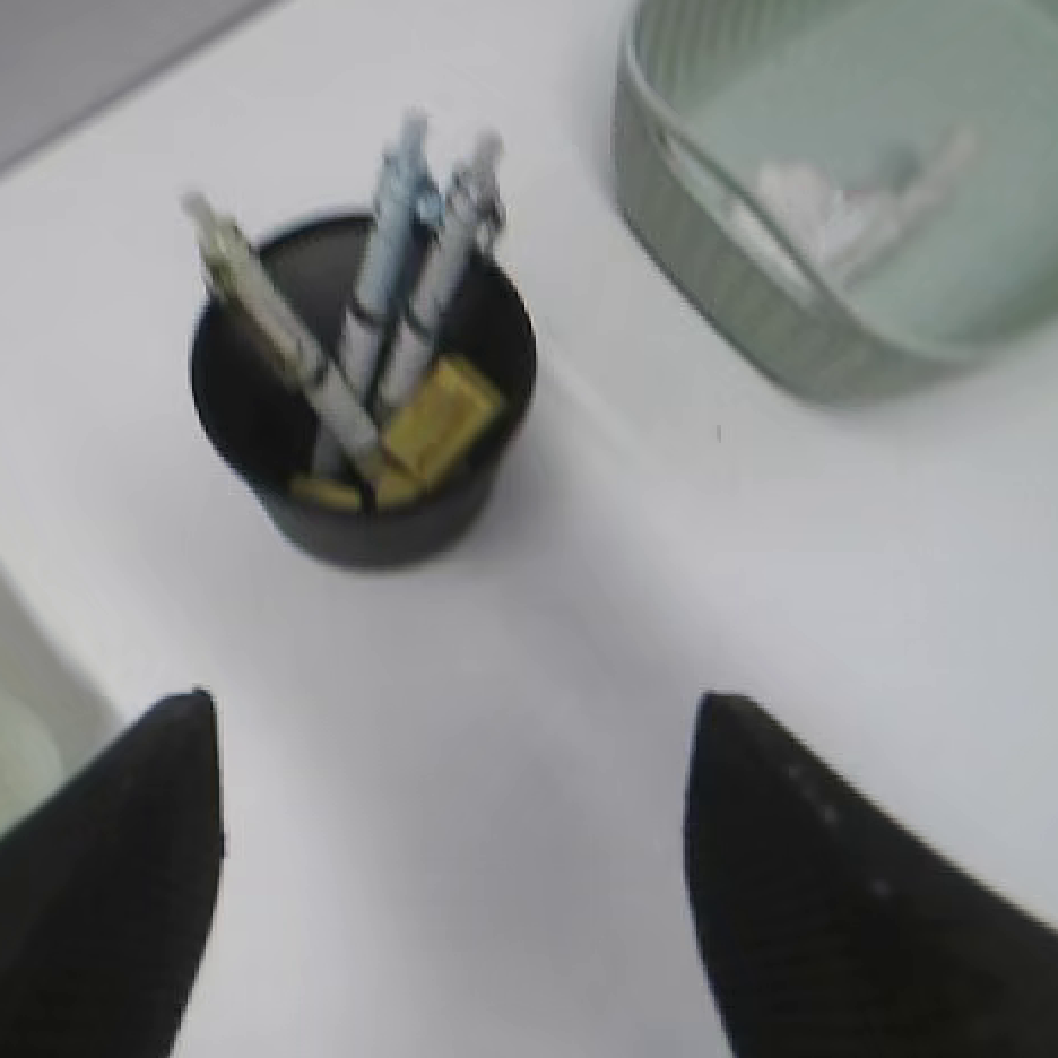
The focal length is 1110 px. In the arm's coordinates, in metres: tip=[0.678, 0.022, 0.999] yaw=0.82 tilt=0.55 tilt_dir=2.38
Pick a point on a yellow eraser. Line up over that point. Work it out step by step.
Yellow eraser: at (448, 414)
Spot straight below the gripper: (432, 724)
Gap right in the picture ≈ 0.002 m
Gap up in the picture ≈ 0.083 m
Picture right, in the arm's axes = (cos(yaw), sin(yaw)) = (cos(0.82), sin(0.82)) = (0.682, 0.731)
Picture up, in the arm's axes = (-sin(yaw), cos(yaw)) = (-0.731, 0.682)
Move = gap right · picture right + gap up · picture up = 0.002 · (0.682, 0.731) + 0.083 · (-0.731, 0.682) = (-0.059, 0.058) m
Goal = tip + move = (0.678, 0.022) + (-0.059, 0.058) = (0.619, 0.080) m
Distance to move = √((-0.059)² + 0.058²) = 0.083 m
Lined up before moving (within 0.02 m)? 0.083 ≥ 0.02, so no
